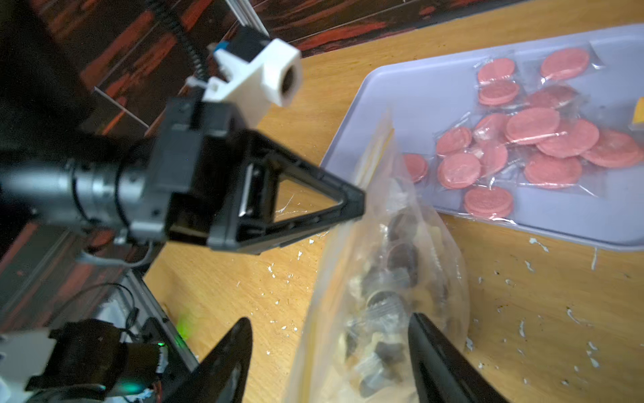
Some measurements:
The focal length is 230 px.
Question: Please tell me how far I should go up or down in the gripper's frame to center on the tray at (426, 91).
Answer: 7 centimetres up

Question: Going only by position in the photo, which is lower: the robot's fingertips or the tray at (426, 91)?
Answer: the robot's fingertips

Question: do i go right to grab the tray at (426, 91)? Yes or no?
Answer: yes

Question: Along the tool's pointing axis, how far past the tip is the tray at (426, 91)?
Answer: ~36 centimetres

